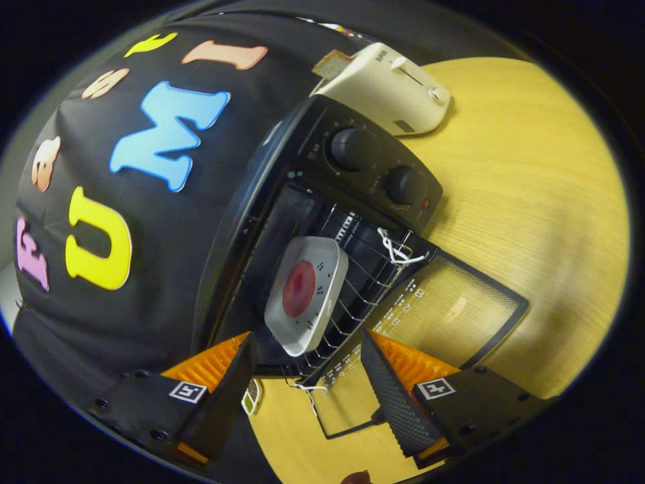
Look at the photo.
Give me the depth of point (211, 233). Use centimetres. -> 56
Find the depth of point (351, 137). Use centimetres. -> 13
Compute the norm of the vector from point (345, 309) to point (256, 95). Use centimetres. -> 68
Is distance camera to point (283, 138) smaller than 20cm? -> yes
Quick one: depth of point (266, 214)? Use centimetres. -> 15
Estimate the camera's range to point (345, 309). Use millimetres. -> 234
